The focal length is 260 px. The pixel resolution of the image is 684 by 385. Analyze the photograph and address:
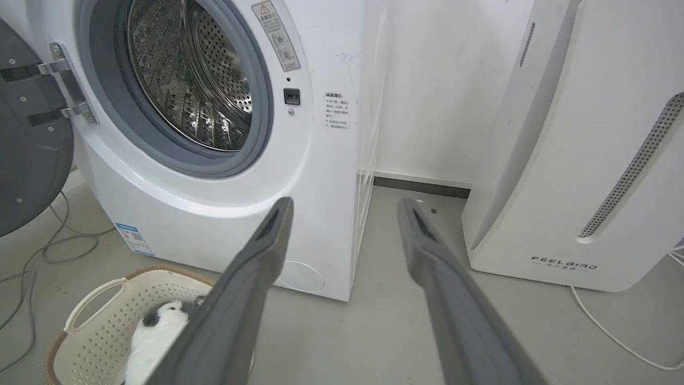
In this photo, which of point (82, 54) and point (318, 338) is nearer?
point (82, 54)

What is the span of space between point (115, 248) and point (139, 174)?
0.400 m

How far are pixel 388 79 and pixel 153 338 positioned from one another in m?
0.832

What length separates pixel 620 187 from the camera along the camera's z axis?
0.462 metres

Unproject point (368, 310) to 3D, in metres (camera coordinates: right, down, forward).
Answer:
(0.066, 0.284, 0.622)

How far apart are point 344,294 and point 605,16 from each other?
2.116 ft

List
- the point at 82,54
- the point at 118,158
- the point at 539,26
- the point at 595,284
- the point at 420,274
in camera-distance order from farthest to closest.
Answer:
the point at 595,284
the point at 118,158
the point at 539,26
the point at 82,54
the point at 420,274

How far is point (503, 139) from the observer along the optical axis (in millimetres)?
573

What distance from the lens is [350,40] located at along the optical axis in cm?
29.4

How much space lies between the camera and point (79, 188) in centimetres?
102.8

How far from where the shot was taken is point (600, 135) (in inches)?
16.45

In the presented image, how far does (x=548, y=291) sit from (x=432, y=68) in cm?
67.2

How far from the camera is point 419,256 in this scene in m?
0.086

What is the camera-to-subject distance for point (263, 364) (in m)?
0.524

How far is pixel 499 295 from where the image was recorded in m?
0.654

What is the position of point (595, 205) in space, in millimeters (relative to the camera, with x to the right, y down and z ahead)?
(494, 30, 493)

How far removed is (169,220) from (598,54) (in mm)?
830

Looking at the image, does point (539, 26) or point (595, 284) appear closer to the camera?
point (539, 26)

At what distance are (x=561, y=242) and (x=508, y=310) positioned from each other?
20.1 centimetres

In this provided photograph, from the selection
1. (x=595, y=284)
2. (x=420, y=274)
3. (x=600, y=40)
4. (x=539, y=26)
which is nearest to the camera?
(x=420, y=274)

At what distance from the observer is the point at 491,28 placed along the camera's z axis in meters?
0.658

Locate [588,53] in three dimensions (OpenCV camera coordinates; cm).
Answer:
(36.0, -19.8, 36.5)

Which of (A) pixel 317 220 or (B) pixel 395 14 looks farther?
(B) pixel 395 14
